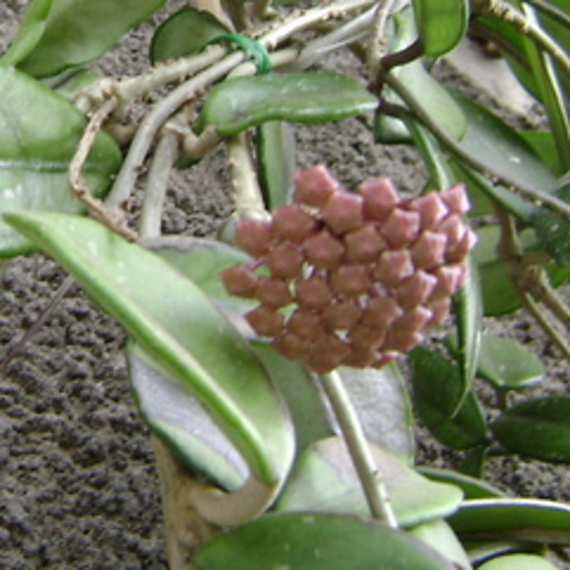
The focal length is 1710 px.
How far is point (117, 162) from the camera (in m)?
0.483
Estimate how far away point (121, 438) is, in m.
0.602
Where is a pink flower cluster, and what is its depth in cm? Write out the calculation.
Position in the image: (351, 270)
Edge pixels: (230, 294), (474, 237)
Apparent size = sqrt((474 - 230)**2 + (294 - 237)**2) = 251 px
Actual size ~ 5.7 cm
Depth = focal length * actual size / apparent size = 1710 * 5.7 / 251 = 38.8 cm
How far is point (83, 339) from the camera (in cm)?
62.2
